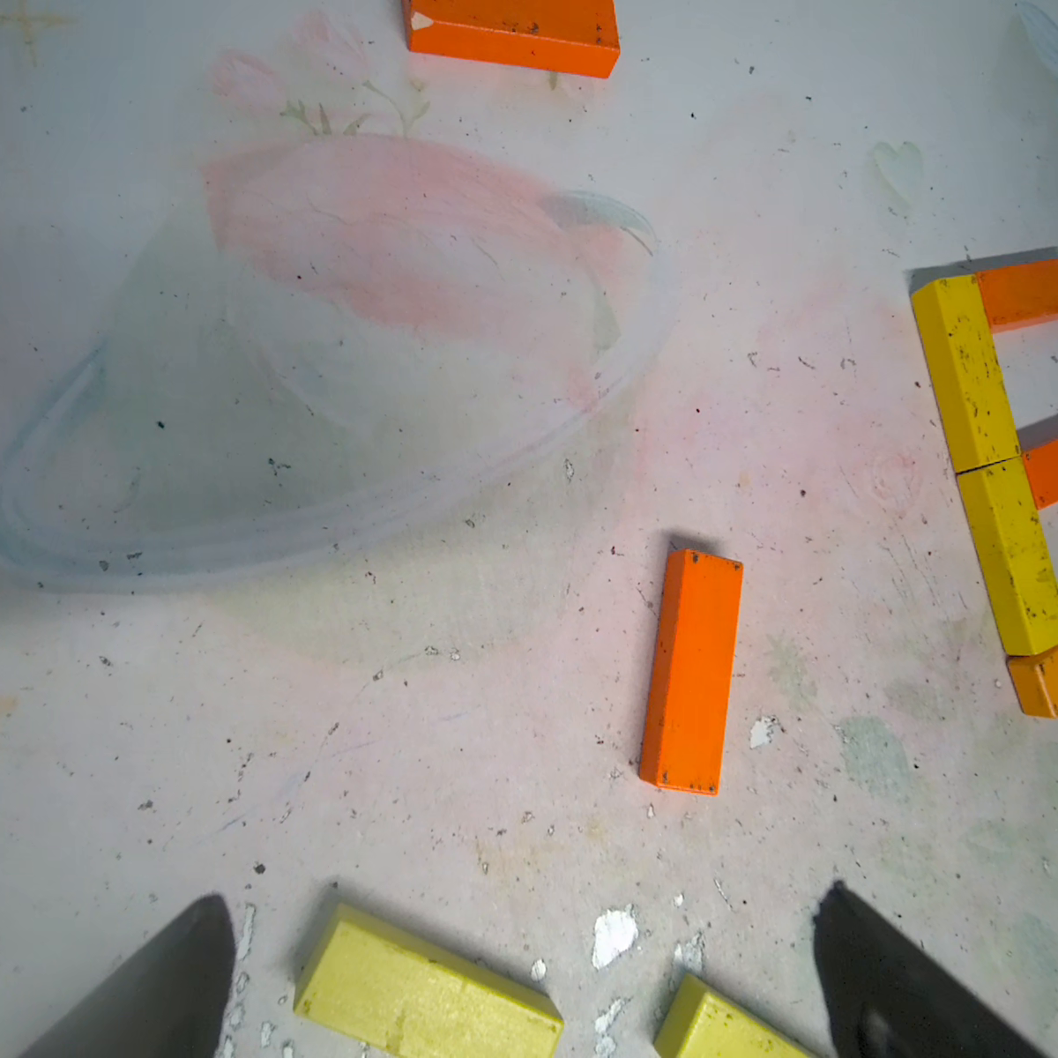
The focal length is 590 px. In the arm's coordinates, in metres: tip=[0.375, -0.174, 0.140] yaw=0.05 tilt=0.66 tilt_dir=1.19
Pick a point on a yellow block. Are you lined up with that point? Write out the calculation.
Yellow block: at (391, 989)
Going straight down, the gripper lands at: (415, 755)
Error right in the image: about -0.007 m
Error up in the image: about -0.068 m
Image right, in the arm's axes = (cos(yaw), sin(yaw)) = (cos(0.05), sin(0.05)) = (0.999, 0.050)
Image up, in the arm's axes = (-sin(yaw), cos(yaw)) = (-0.050, 0.999)
Move = error right * image right + error up * image up = -0.007 * (0.999, 0.050) + (-0.068) * (-0.050, 0.999) = (-0.004, -0.068) m
New position = tip + move = (0.375, -0.174) + (-0.004, -0.068) = (0.371, -0.242) m
Length of the move = sqrt((-0.004)^2 + (-0.068)^2) = 0.068 m
Lined up (within 0.02 m)? 0.068 >= 0.02, so no
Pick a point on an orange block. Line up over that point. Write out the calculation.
Orange block: at (703, 578)
Going straight down, the gripper lands at: (415, 755)
Error right in the image: about 0.111 m
Error up in the image: about 0.062 m
Image right, in the arm's axes = (cos(yaw), sin(yaw)) = (cos(0.05), sin(0.05)) = (0.999, 0.050)
Image up, in the arm's axes = (-sin(yaw), cos(yaw)) = (-0.050, 0.999)
Move = error right * image right + error up * image up = 0.111 * (0.999, 0.050) + 0.062 * (-0.050, 0.999) = (0.108, 0.067) m
New position = tip + move = (0.375, -0.174) + (0.108, 0.067) = (0.483, -0.107) m
Length of the move = sqrt(0.108^2 + 0.067^2) = 0.127 m
Already lined up (within 0.02 m)? 0.127 >= 0.02, so no
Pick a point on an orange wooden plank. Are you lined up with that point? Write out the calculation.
Orange wooden plank: at (555, 41)
Going straight down, the gripper lands at: (415, 755)
Error right in the image: about 0.048 m
Error up in the image: about 0.266 m
Image right, in the arm's axes = (cos(yaw), sin(yaw)) = (cos(0.05), sin(0.05)) = (0.999, 0.050)
Image up, in the arm's axes = (-sin(yaw), cos(yaw)) = (-0.050, 0.999)
Move = error right * image right + error up * image up = 0.048 * (0.999, 0.050) + 0.266 * (-0.050, 0.999) = (0.035, 0.268) m
New position = tip + move = (0.375, -0.174) + (0.035, 0.268) = (0.410, 0.094) m
Length of the move = sqrt(0.035^2 + 0.268^2) = 0.270 m
Lined up (within 0.02 m)? 0.270 >= 0.02, so no
